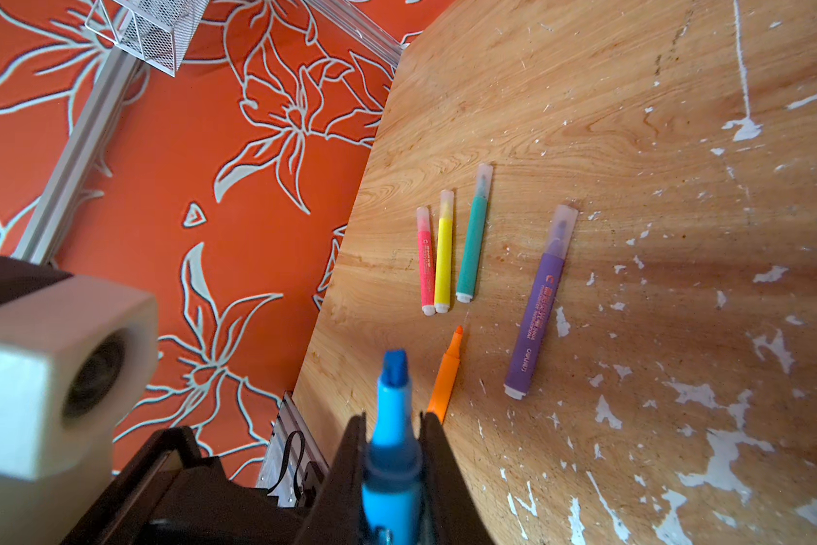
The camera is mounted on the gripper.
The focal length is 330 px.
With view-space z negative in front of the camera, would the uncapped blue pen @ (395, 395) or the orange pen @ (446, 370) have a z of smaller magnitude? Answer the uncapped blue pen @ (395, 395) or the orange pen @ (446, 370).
The uncapped blue pen.
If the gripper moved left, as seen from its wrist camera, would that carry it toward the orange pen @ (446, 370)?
No.
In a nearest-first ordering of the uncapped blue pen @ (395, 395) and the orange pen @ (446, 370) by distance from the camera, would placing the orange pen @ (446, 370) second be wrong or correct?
Correct.
